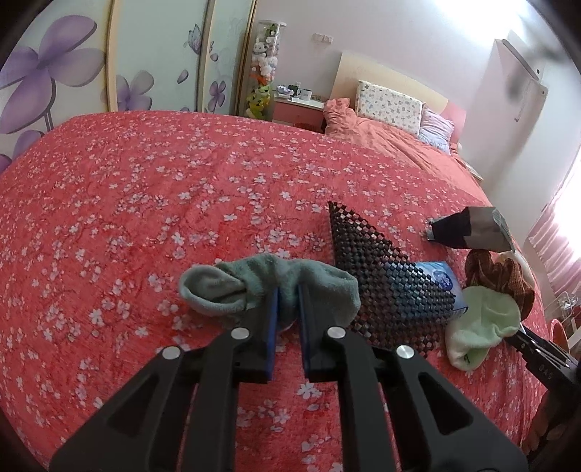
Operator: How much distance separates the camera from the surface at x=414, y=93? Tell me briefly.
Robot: It's about 59.6 in away.
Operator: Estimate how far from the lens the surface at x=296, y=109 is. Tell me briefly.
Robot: 62.9 in from the camera.
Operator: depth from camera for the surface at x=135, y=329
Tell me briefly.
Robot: The depth is 3.9 in.
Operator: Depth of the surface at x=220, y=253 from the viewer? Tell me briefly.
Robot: It's roughly 6.0 in from the lens.
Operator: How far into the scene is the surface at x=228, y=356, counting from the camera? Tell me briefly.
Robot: I'd estimate 2.5 in.
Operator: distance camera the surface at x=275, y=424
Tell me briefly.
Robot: Its depth is about 3.4 in.
